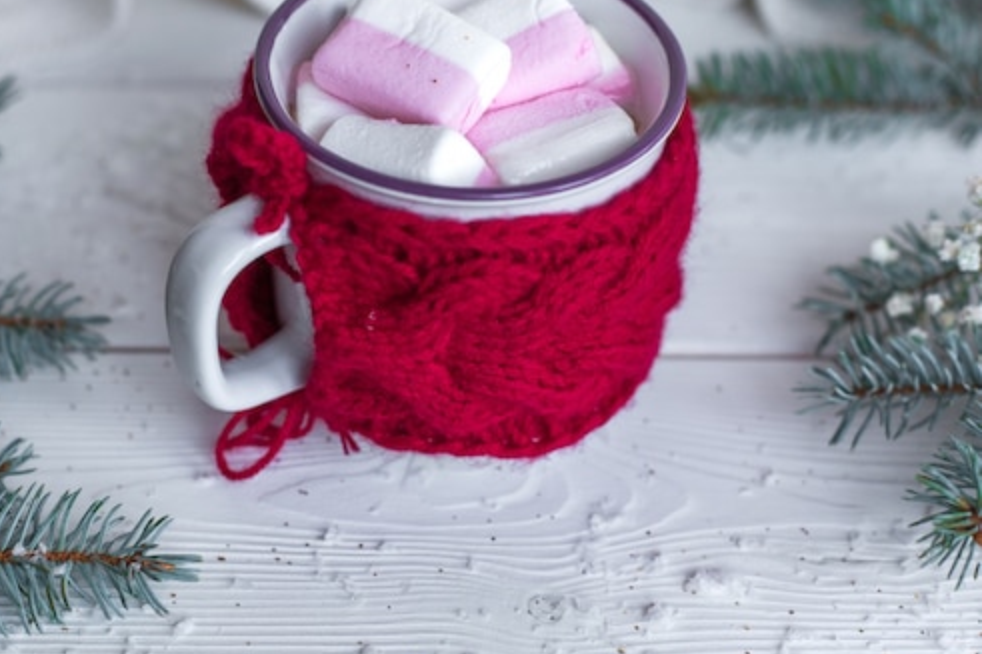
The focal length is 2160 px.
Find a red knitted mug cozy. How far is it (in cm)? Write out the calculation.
Location: (453, 307)
Edge pixels: (225, 299), (669, 311)
Apparent size = sqrt((669 - 225)^2 + (311 - 299)^2) = 444 px
Physical size: about 9.0 cm
Depth = focal length * physical size / apparent size = 2160 * 9.0 / 444 = 43.8 cm
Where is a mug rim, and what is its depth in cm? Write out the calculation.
Location: (473, 193)
Edge pixels: (253, 69), (685, 97)
Apparent size = sqrt((685 - 253)^2 + (97 - 69)^2) = 433 px
Physical size: about 8.8 cm
Depth = focal length * physical size / apparent size = 2160 * 8.8 / 433 = 43.9 cm
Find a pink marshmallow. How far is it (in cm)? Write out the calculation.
Location: (411, 61)
Edge pixels: (323, 43), (505, 81)
Apparent size = sqrt((505 - 323)^2 + (81 - 43)^2) = 186 px
Physical size: about 3.9 cm
Depth = focal length * physical size / apparent size = 2160 * 3.9 / 186 = 45.3 cm
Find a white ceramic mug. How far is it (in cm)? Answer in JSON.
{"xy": [275, 99], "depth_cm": 44.1}
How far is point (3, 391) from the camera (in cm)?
49.2
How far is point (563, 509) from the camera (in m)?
0.466
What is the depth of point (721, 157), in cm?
56.3
